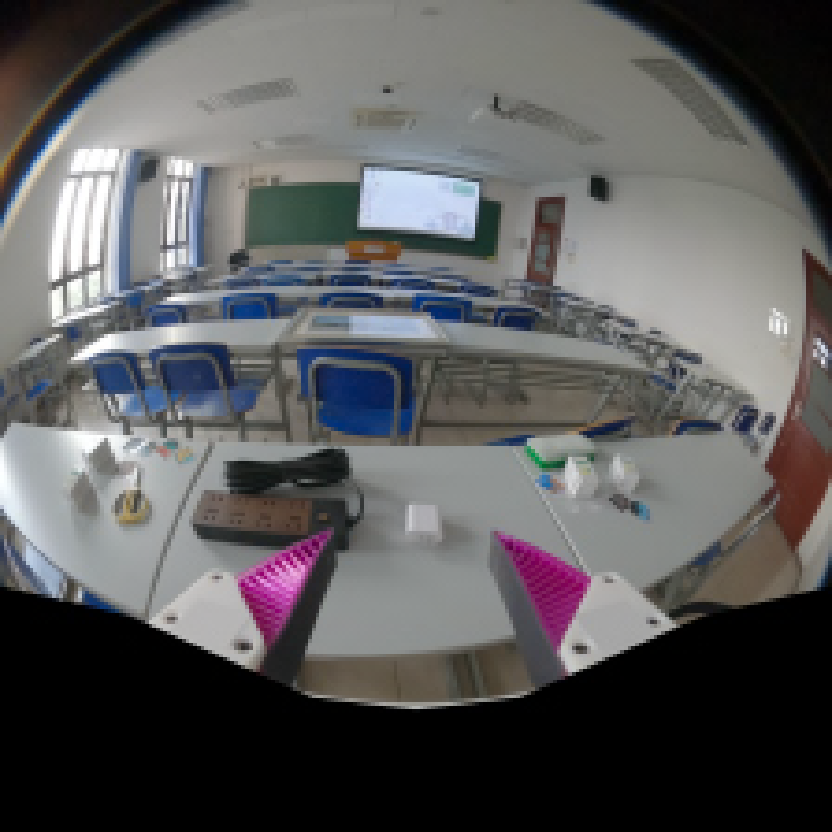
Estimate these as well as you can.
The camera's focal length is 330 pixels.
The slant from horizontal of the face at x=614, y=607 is 28°.
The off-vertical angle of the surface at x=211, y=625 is 64°.
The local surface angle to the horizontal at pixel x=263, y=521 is 1°.
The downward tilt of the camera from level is 30°.
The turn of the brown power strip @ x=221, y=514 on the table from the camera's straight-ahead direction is 78°.
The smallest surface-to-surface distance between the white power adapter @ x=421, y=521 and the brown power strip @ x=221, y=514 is 7.9 cm.
